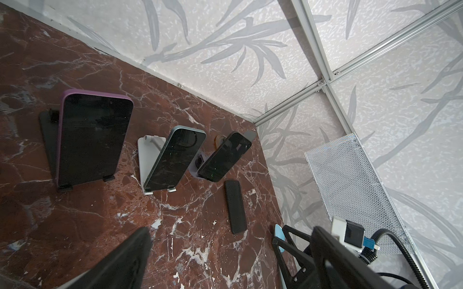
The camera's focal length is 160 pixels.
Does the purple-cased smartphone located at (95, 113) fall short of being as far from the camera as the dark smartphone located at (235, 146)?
yes
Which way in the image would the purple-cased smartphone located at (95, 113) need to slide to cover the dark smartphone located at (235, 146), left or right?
right
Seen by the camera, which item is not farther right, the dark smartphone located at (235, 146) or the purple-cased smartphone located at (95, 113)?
the purple-cased smartphone
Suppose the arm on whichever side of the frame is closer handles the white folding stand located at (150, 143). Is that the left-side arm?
yes
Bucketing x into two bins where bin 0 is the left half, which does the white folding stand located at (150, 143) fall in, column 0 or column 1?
column 0
